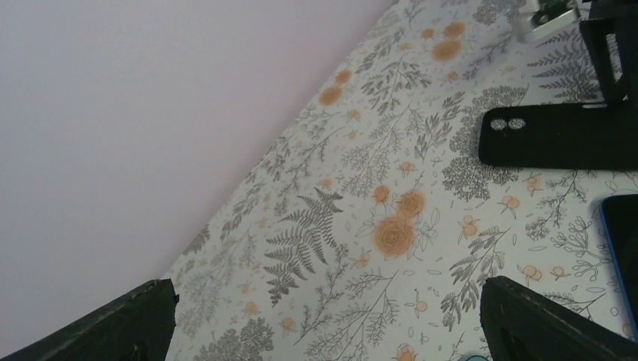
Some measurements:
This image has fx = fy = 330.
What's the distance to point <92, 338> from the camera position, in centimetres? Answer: ~6.4 cm.
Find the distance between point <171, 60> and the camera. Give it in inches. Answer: ~15.1 in.
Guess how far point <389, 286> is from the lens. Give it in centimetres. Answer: ~33.1 cm.
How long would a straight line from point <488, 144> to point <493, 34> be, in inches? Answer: ~7.0 in.
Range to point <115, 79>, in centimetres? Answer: ~35.4 cm.
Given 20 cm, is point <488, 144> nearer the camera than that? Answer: No.
